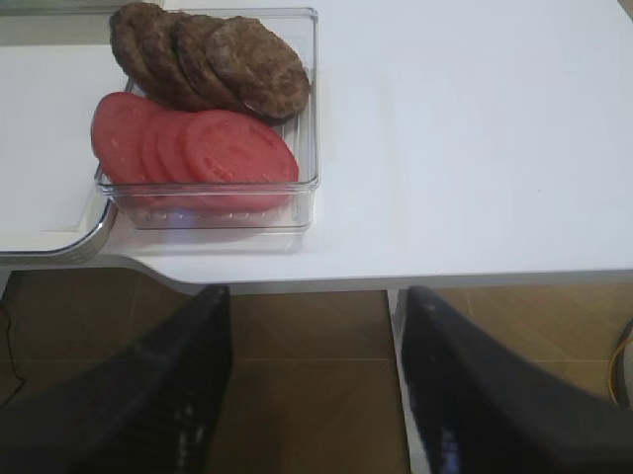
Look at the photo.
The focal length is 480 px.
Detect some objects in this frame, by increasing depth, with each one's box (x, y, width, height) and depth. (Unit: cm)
1. clear plastic container: [95, 9, 224, 222]; 32.4 cm
2. brown cooked patty: [137, 12, 76, 100]; 33.6 cm
3. brown cooked patty: [110, 3, 56, 95]; 33.9 cm
4. brown cooked patty: [172, 15, 73, 97]; 34.4 cm
5. brown cooked patty: [206, 17, 105, 101]; 36.5 cm
6. metal tray: [0, 7, 127, 258]; 42.5 cm

